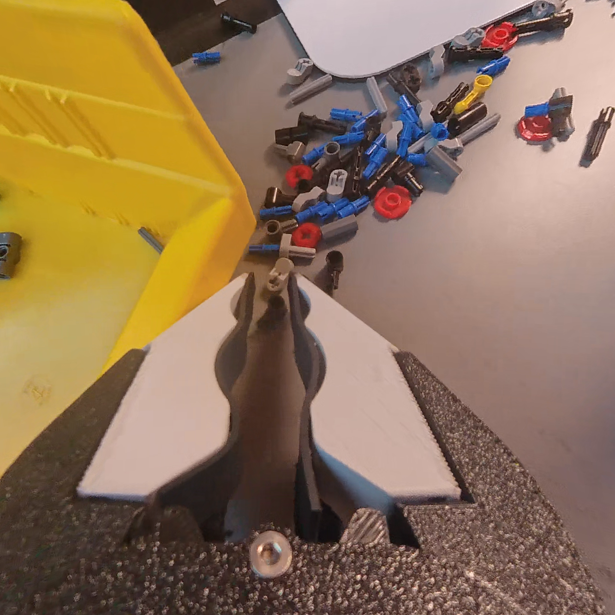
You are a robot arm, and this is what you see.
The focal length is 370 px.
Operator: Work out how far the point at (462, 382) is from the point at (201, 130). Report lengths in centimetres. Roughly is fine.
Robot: 13 cm.
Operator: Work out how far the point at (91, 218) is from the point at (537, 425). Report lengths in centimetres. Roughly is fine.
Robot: 22 cm.
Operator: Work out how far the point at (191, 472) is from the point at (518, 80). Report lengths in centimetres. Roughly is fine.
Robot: 22 cm.
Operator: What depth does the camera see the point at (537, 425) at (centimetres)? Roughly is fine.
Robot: 14 cm.
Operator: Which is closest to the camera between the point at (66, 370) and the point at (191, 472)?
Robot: The point at (191, 472).
